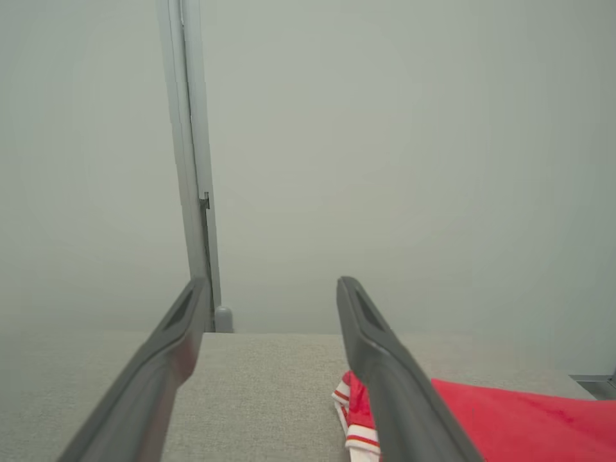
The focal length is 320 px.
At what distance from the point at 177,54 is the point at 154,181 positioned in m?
0.236

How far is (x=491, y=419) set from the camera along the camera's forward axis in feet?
0.665

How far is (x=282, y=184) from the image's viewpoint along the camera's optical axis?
633 mm

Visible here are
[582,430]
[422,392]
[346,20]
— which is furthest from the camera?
[346,20]

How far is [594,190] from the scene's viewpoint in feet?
2.194

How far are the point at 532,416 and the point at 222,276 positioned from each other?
1.866ft

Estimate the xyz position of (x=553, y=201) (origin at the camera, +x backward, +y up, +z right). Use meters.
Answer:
(-0.670, 0.056, 0.473)

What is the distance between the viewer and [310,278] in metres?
0.682

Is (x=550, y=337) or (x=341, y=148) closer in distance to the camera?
(x=341, y=148)

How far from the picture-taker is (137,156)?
1.973ft

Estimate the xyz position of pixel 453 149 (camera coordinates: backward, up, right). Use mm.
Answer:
(-637, 151, 267)

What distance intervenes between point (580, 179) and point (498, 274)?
0.754ft

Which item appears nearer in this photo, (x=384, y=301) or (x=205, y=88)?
(x=205, y=88)

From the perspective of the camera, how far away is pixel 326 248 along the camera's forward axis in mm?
669

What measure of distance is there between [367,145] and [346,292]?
0.566 meters

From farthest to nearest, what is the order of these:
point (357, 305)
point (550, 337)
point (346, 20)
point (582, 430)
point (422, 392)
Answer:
point (550, 337)
point (346, 20)
point (582, 430)
point (357, 305)
point (422, 392)

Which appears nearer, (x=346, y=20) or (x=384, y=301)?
(x=346, y=20)

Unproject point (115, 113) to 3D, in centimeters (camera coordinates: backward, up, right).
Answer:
(-58.0, 22.9, -37.1)

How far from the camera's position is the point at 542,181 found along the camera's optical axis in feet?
2.164

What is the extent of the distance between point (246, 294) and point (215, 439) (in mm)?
459

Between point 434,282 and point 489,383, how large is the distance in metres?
0.381

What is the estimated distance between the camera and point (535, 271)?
2.311 feet

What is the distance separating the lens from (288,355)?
0.353 meters
